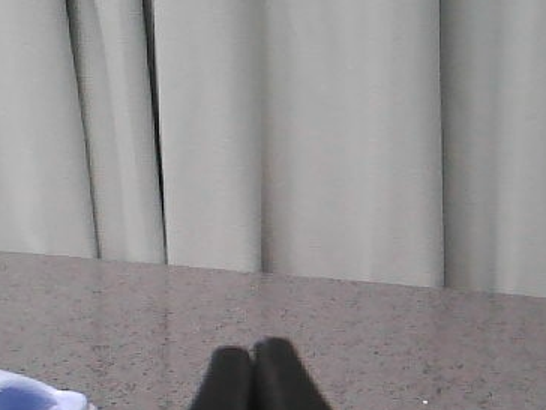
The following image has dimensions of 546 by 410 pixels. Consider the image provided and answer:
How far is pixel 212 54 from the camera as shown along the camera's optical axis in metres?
0.662

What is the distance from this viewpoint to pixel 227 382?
0.322ft

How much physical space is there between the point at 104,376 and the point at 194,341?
78 millimetres

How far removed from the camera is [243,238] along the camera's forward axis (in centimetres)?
70.1

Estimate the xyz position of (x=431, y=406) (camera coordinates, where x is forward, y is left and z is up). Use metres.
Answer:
(0.464, -0.099, -0.125)

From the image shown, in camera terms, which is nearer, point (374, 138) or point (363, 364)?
point (363, 364)

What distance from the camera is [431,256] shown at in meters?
0.664

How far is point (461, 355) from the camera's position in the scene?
532 millimetres

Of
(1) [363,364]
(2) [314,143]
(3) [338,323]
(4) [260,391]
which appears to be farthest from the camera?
(2) [314,143]

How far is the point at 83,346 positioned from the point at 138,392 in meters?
0.090

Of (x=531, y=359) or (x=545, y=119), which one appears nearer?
(x=531, y=359)

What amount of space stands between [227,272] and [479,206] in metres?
0.239

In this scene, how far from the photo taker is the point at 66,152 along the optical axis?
28.61 inches

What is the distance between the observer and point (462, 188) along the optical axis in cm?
65.8

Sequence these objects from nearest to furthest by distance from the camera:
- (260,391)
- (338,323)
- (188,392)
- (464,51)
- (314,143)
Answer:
(260,391)
(188,392)
(338,323)
(464,51)
(314,143)

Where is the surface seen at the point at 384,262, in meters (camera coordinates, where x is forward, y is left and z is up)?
(0.671, -0.102, -0.052)

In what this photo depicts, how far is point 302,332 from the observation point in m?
0.569

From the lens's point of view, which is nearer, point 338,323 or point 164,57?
point 338,323

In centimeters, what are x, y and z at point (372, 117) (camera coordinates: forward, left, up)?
(64.4, -8.7, 7.6)

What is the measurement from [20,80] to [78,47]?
6.8 centimetres

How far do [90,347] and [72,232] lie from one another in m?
0.225

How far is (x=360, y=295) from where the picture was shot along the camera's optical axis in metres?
0.645

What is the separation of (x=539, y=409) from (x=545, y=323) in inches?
5.46
